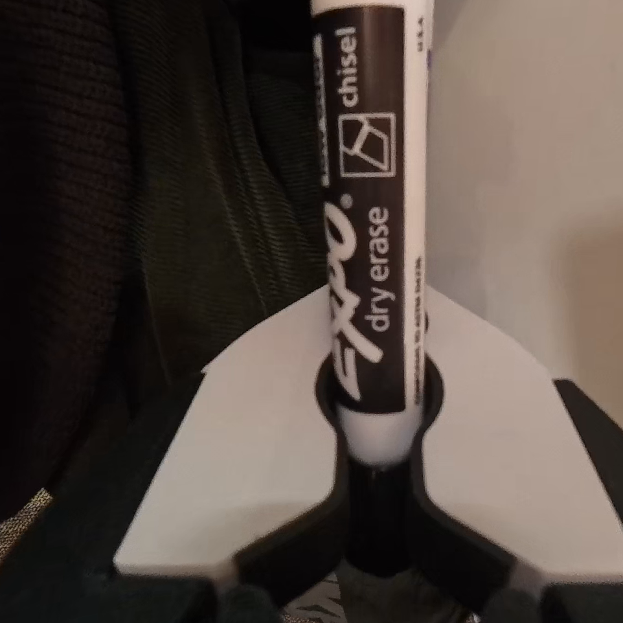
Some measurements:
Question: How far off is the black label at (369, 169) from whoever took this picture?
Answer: about 8.0 cm

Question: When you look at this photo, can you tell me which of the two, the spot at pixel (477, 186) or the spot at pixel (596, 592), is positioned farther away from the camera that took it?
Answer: the spot at pixel (477, 186)

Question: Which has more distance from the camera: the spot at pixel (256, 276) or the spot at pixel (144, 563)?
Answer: the spot at pixel (256, 276)

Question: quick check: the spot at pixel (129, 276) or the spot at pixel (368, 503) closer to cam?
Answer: the spot at pixel (368, 503)

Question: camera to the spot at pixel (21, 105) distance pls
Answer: about 18.6 cm

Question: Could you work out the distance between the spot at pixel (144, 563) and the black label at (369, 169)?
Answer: about 6.2 cm

